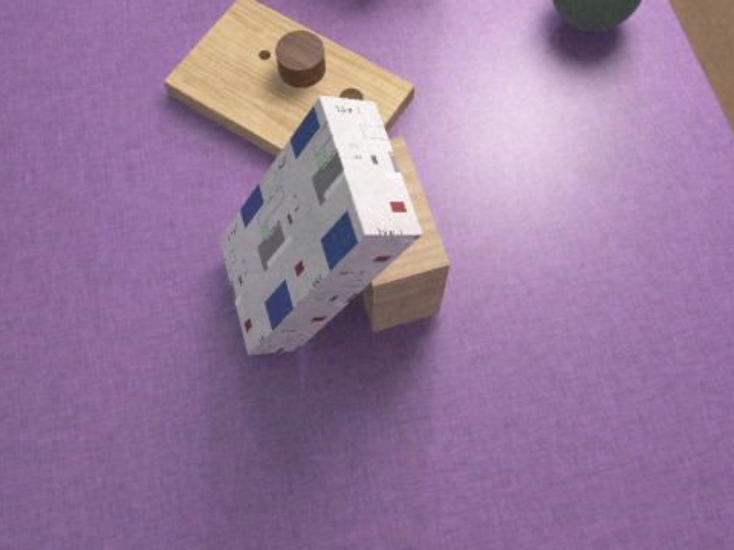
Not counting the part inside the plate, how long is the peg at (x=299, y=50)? around 0.020 m
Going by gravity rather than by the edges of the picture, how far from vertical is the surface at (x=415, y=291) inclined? around 0°
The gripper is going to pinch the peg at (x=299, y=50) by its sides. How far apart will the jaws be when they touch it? around 0.033 m
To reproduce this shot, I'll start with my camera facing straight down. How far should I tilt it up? around 22°
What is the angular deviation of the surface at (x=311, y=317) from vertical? around 0°
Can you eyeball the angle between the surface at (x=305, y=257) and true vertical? around 31°
